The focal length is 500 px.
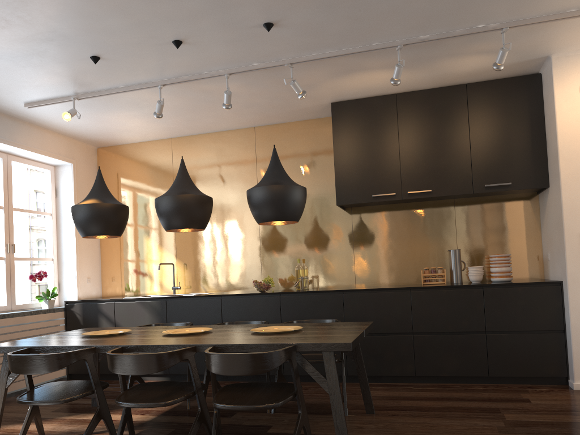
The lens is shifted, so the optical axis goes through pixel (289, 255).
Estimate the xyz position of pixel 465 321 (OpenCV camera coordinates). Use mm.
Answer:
(1572, 592, 4476)

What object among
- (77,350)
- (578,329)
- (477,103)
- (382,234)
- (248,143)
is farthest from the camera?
(248,143)

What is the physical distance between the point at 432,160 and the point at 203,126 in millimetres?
2567

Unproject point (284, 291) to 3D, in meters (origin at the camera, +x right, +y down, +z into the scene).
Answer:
(-0.05, 0.37, 5.12)

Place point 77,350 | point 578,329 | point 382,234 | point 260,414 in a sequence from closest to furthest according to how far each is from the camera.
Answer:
point 77,350 < point 260,414 < point 578,329 < point 382,234

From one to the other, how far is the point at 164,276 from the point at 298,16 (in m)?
3.64

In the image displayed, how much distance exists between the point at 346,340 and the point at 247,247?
10.4 feet

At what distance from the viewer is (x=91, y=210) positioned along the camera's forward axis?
3.59 metres

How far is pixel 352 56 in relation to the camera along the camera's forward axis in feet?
13.2

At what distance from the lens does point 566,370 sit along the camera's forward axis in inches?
167

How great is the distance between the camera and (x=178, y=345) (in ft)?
9.72

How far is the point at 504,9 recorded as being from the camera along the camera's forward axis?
134 inches

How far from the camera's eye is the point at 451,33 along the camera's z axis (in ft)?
12.1

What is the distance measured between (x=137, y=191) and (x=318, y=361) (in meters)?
3.62

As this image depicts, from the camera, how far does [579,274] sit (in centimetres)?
411

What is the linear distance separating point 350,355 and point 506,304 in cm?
163

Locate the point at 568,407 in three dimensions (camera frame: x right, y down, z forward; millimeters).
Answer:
(2015, 1101, 3618)

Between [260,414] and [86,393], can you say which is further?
[260,414]

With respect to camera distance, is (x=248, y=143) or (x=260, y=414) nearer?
(x=260, y=414)

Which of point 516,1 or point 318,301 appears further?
point 318,301

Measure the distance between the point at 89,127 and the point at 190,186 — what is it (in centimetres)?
268

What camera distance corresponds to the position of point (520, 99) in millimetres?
4611

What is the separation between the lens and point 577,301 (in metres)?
4.11
